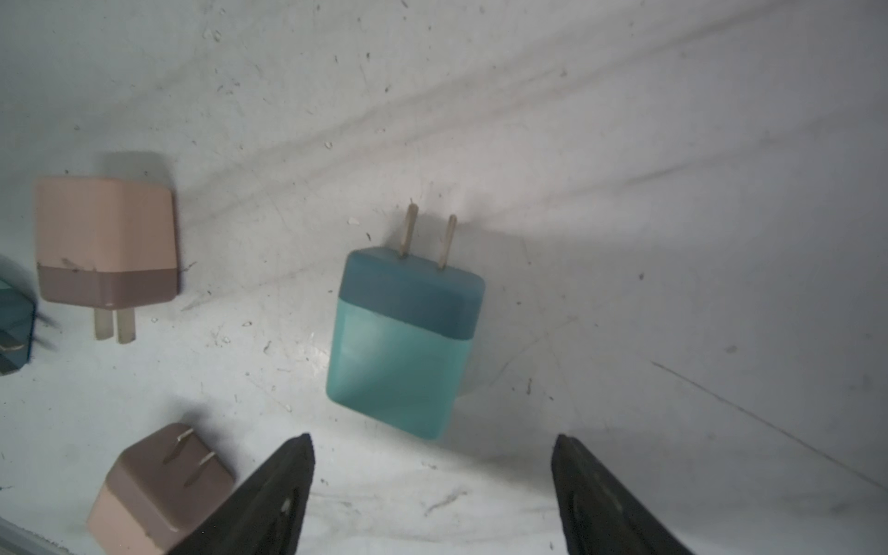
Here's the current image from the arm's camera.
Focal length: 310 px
[request] how far is the teal plug @ 408,307 away from the gripper tips
Measure in millimeters. A rough figure will do.
[reply] 44 mm
